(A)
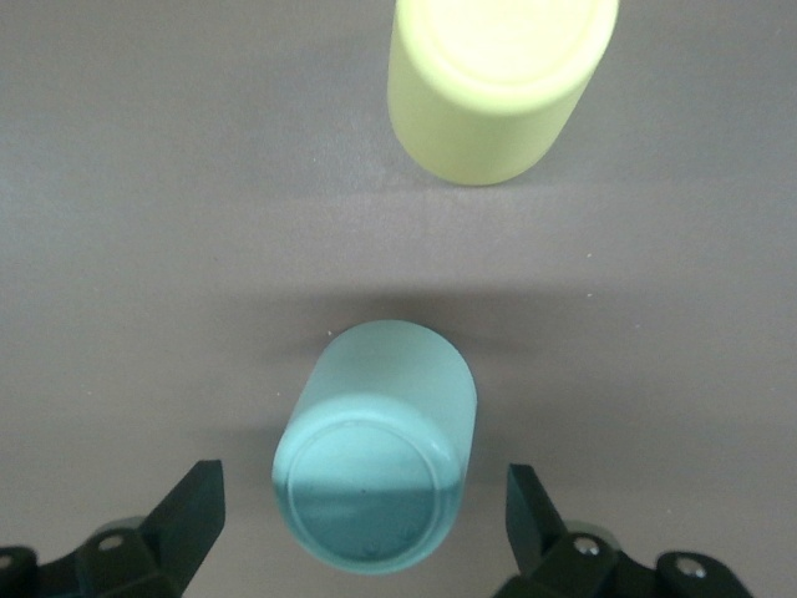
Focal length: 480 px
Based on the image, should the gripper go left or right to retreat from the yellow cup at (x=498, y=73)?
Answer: left
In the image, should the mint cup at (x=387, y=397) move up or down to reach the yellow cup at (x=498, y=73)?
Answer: up
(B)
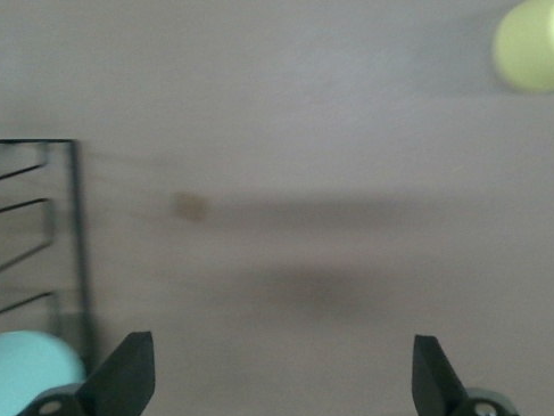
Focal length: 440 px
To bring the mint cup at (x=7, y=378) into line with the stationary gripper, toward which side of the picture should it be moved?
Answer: right
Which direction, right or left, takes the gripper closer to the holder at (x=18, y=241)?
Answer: left
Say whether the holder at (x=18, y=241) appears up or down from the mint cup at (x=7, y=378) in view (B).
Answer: up
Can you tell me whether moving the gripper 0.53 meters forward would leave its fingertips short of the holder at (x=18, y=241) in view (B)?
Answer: No
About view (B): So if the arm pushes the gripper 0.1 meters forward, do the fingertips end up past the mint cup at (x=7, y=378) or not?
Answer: No
